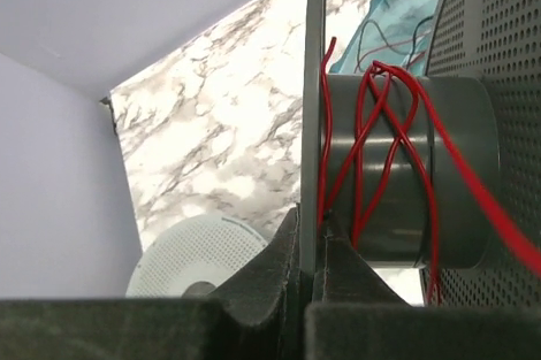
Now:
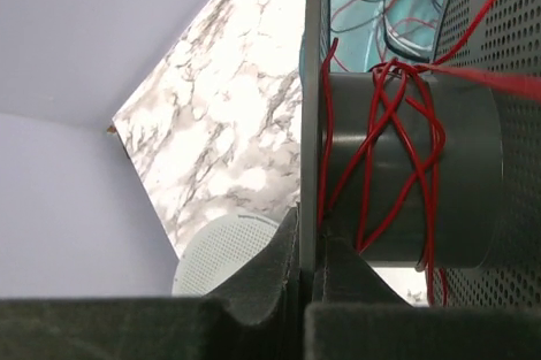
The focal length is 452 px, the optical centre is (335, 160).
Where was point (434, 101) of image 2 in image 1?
moved
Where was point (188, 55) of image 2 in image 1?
[206, 52]
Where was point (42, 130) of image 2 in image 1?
[38, 83]
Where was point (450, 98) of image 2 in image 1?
moved
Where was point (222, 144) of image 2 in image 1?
[218, 145]
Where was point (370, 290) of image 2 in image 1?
on the gripper
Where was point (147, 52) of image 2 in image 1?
[166, 38]
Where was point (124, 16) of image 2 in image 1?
out of view
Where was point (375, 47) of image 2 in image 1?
hidden
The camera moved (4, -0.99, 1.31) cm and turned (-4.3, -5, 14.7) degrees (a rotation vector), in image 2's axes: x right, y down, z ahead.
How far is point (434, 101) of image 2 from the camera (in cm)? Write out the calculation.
Match in image 1: it moved, so can't triangulate
Depth by eye ≈ 16.5 cm
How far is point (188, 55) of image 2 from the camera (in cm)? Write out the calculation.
Match in image 1: (206, 52)
Lens distortion: small
With the camera's turn undone = (206, 52) rotated by (4.3, 5, -14.7) degrees = (218, 50)
Shift in x = 218 - 188 = 30 px
Pixels from centre = 218 - 335 = -117 px
Depth = (focal length * move right - pixels from centre * move ahead) / shift = (452 * 4 - (-117) * 1.31) / 30 = (1808 - (-153.27)) / 30 = 1961.27 / 30 = 65.4 cm
